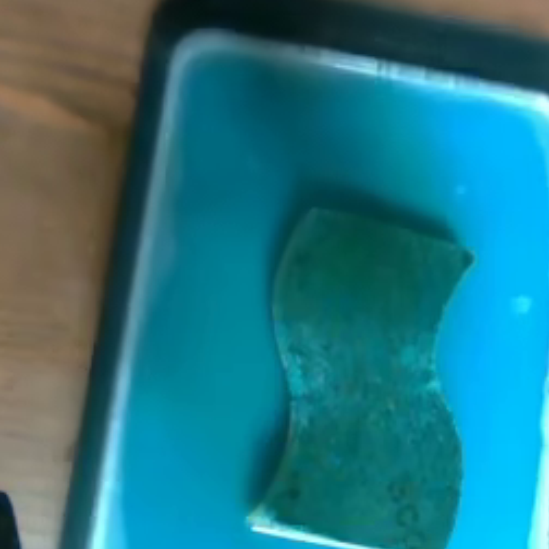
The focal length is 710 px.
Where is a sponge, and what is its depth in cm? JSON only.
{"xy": [364, 486], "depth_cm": 24.7}
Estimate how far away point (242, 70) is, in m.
0.289
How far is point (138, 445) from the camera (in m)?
0.259
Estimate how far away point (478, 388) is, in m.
0.283
